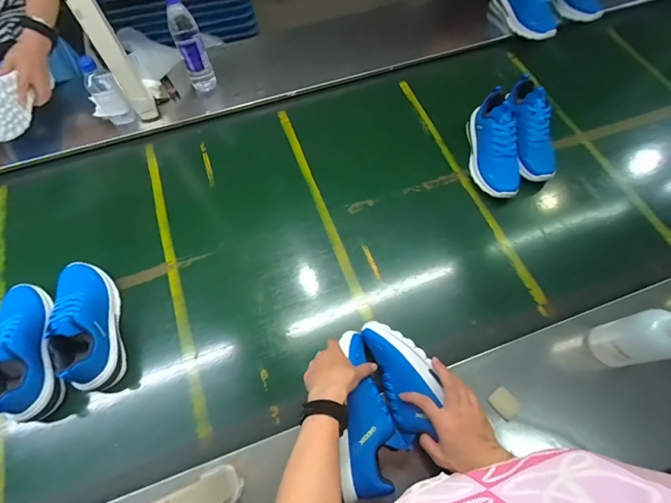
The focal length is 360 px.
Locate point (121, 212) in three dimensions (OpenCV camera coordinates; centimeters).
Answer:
(-56.7, -10.3, 94.1)

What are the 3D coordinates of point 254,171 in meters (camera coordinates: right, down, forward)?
(-0.267, -0.262, 1.168)

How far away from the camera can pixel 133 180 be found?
95.7 cm

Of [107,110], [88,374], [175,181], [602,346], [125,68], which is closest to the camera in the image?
[88,374]

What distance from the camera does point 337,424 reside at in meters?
0.452

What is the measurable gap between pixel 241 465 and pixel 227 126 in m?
0.900

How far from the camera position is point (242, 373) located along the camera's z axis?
2.246ft

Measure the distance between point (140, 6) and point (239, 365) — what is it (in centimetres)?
192.3

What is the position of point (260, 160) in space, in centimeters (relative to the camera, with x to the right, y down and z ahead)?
(-24.1, -29.5, 114.4)

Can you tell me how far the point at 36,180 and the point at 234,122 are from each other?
0.520 m

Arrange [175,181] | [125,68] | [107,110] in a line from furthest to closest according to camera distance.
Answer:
[175,181]
[107,110]
[125,68]

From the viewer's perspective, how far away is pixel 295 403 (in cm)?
66.1

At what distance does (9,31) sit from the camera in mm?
860

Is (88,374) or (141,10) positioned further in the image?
(141,10)

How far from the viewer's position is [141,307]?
73.8cm

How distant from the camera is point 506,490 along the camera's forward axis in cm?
29.6

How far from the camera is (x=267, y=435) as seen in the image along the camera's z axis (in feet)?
2.053

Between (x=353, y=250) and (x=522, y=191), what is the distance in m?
0.493

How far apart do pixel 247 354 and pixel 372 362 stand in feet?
0.824

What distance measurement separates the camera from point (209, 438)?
0.626 meters

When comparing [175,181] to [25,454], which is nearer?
[25,454]

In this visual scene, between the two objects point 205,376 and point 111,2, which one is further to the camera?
point 111,2

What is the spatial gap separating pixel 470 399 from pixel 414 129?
729 millimetres
